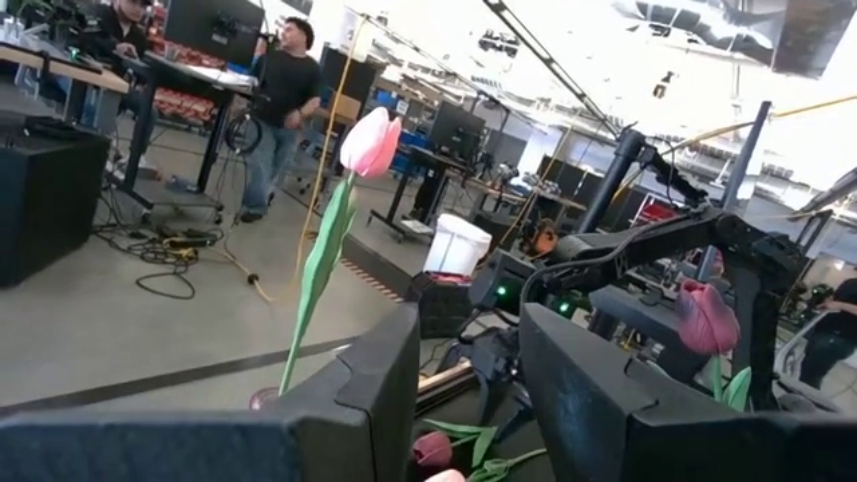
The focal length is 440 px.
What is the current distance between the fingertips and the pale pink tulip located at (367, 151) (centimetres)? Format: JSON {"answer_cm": 18}
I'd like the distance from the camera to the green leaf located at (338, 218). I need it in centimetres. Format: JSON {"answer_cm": 26}
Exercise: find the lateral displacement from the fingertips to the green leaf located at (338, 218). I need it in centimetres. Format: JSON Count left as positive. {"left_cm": 7}
